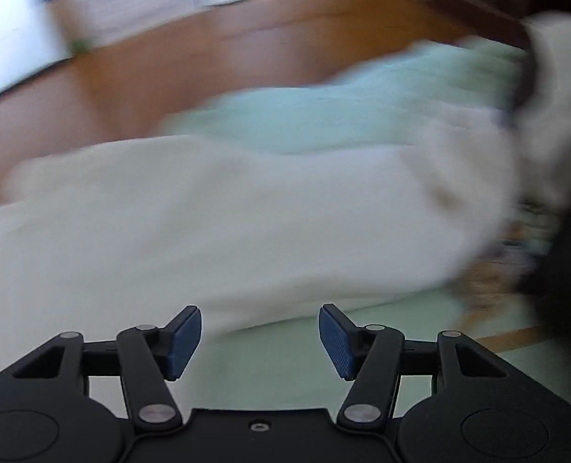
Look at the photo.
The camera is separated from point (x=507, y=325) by 26.2 cm.
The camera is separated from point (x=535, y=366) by 23.0 cm.
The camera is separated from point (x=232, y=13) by 99.8 cm.
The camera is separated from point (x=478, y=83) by 41.3 cm.
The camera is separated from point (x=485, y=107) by 38.8 cm.
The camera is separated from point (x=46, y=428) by 4.3 cm.
